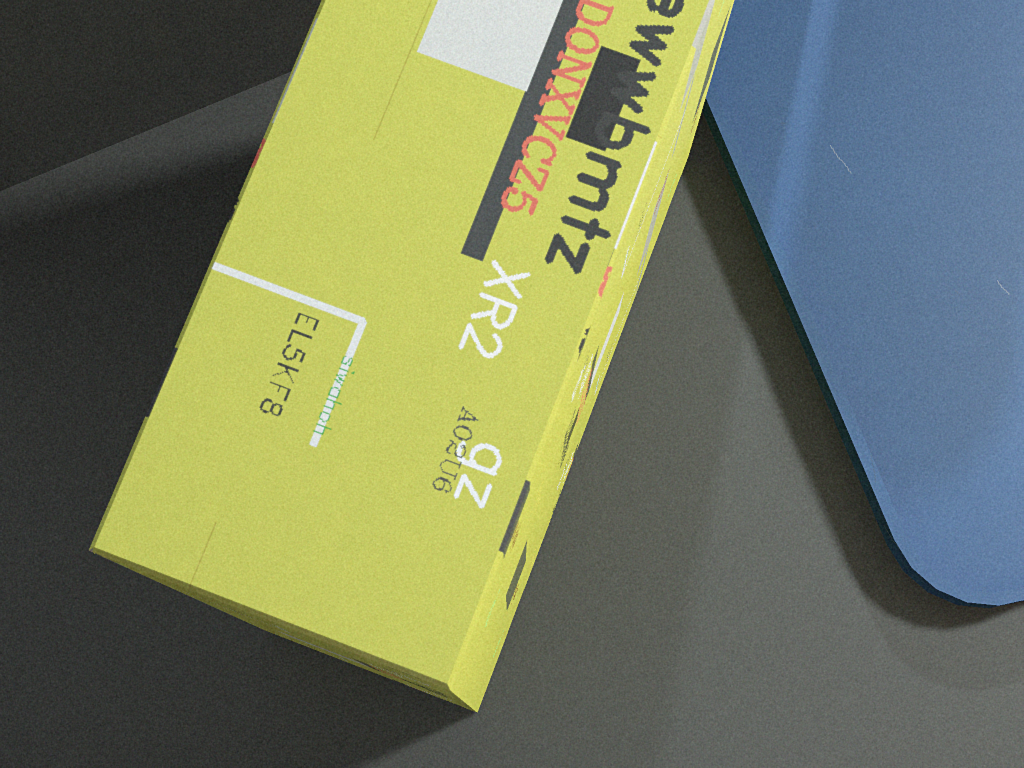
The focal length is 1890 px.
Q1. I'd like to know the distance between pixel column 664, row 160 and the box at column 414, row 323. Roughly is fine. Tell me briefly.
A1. Straight line: 8cm.

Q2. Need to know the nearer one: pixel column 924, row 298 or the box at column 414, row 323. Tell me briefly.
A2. the box at column 414, row 323

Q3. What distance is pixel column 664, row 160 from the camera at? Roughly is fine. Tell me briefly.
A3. About 36cm from the camera.

